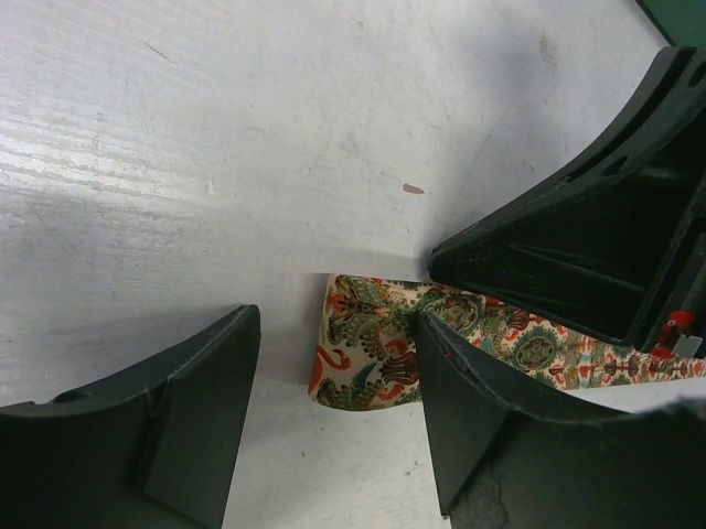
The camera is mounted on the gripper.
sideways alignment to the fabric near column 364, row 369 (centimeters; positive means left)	-1
